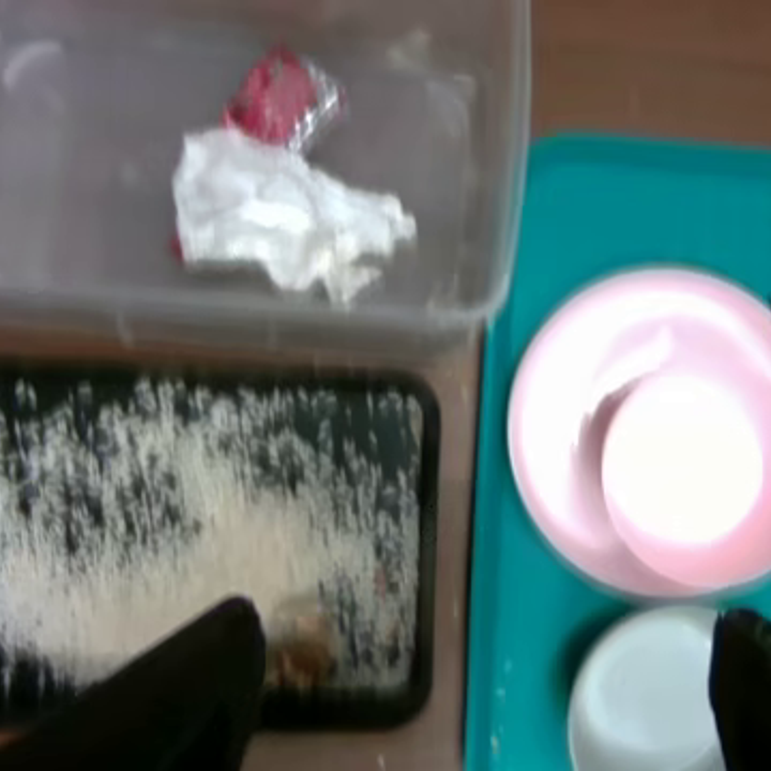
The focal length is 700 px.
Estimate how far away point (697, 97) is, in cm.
44.3
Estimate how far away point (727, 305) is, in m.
0.408
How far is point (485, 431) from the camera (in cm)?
39.6
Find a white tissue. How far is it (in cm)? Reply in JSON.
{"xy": [270, 215], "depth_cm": 36.4}
